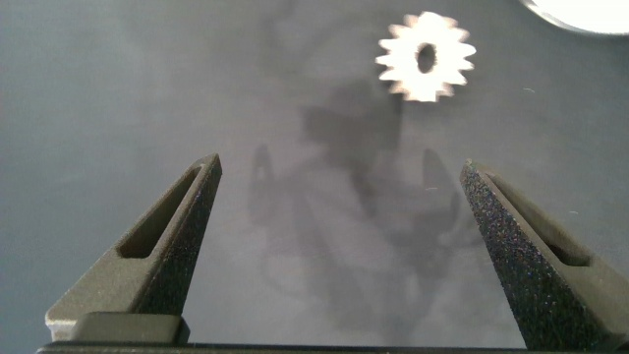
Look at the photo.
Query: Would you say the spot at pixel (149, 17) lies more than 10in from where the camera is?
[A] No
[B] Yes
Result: A
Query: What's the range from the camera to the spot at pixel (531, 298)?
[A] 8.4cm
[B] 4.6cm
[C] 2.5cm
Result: A
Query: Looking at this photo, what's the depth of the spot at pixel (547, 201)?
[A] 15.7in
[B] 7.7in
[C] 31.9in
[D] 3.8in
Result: B
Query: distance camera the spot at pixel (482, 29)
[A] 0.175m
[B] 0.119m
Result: A
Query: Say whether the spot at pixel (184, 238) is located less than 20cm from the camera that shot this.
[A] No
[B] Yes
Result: B
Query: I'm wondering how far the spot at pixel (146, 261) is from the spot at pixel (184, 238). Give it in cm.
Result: 1.6cm
